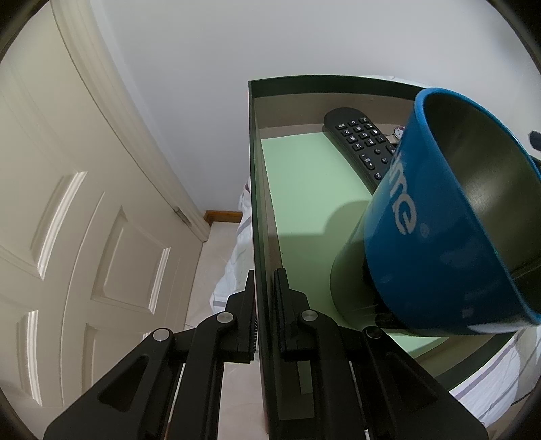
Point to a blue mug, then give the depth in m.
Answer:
(440, 217), 0.032 m

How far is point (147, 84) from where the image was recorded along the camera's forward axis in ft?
1.58

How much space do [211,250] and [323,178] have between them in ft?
3.37

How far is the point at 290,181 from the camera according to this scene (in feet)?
0.64

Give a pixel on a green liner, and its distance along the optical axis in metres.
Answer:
(304, 190), 0.189 metres

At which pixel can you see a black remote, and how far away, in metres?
(365,142), 0.183 metres

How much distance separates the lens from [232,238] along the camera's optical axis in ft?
3.76

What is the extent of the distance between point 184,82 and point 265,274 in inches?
26.06

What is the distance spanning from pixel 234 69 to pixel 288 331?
24.61 inches

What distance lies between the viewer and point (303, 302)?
0.09 m

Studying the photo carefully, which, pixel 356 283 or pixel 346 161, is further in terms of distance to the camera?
pixel 346 161

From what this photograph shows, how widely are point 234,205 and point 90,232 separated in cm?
73.6

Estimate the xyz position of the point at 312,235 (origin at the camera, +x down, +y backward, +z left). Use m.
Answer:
(0.008, -0.168, -0.038)

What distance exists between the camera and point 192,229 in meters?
1.06

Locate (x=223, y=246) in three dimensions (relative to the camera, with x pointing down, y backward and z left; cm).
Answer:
(11.9, -113.4, 24.3)

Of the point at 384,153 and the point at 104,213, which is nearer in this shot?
the point at 384,153

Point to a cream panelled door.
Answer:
(85, 220)

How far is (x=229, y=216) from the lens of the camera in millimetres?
1160

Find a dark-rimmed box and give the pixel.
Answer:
(252, 169)

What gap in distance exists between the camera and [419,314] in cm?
4.7

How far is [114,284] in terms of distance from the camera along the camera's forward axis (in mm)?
556

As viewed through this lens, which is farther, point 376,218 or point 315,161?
point 315,161
